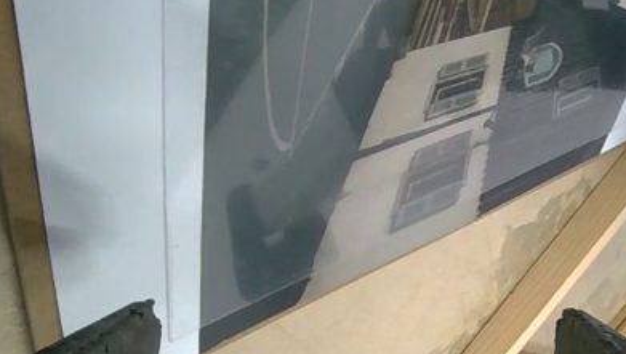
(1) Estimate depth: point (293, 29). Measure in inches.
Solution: Approximately 6.3 inches.
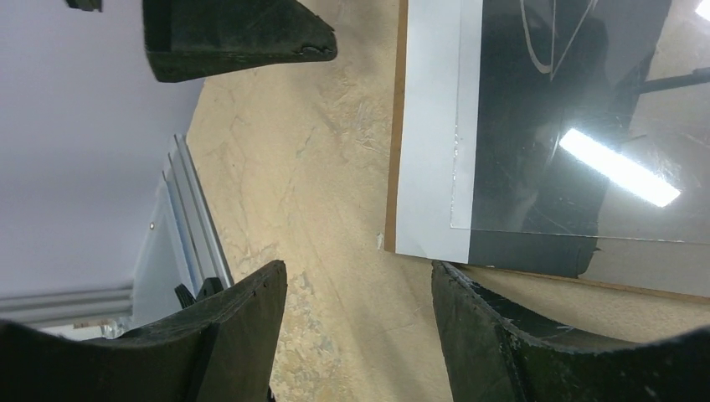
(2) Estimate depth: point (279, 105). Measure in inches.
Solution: Approximately 10.2 inches.
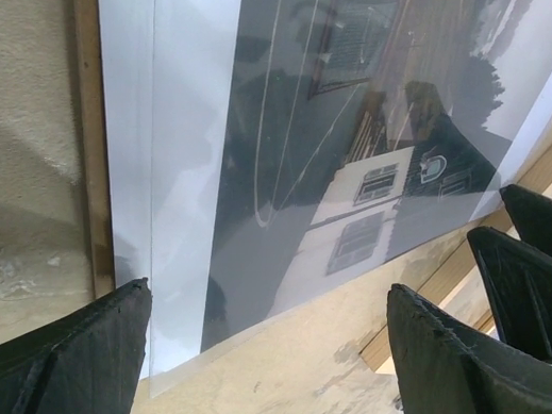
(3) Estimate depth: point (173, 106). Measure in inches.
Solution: Approximately 5.2 inches.
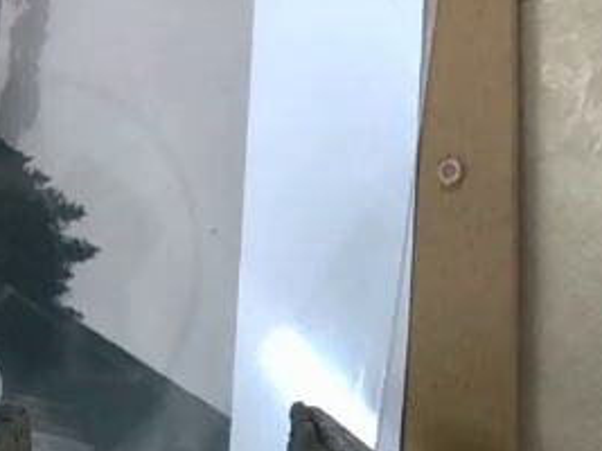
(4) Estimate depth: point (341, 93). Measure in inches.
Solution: Approximately 6.8 inches.
